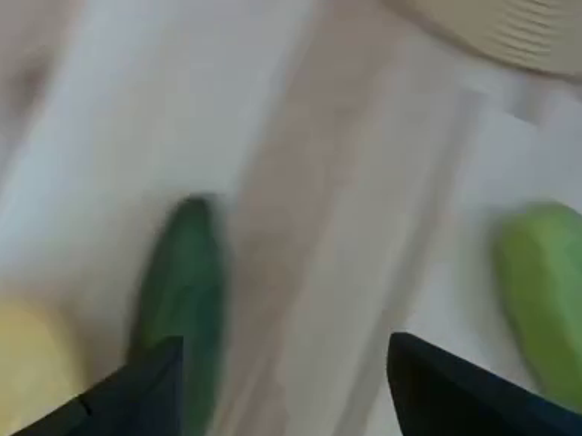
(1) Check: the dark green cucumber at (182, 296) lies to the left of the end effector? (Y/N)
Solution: Y
